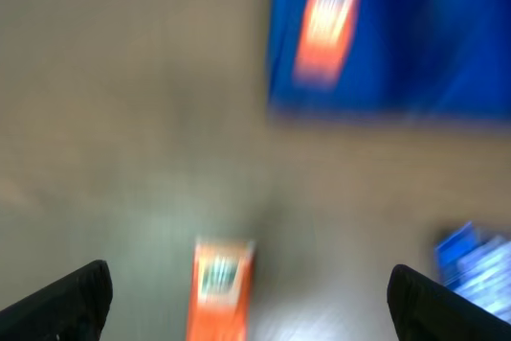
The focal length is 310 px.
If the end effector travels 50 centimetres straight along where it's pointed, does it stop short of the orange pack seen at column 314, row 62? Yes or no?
No.
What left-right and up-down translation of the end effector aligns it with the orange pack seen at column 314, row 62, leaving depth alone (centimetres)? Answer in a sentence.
The move is 4.5 centimetres right and 4.0 centimetres up.
